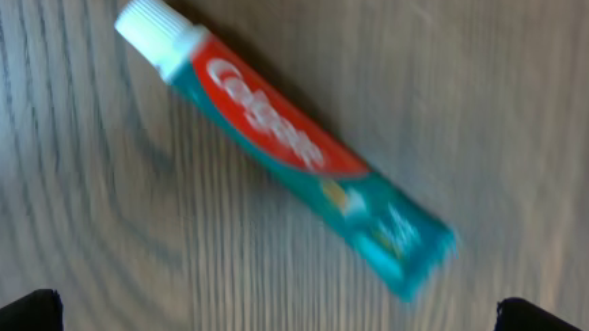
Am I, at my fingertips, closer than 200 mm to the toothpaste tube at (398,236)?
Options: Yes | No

Yes

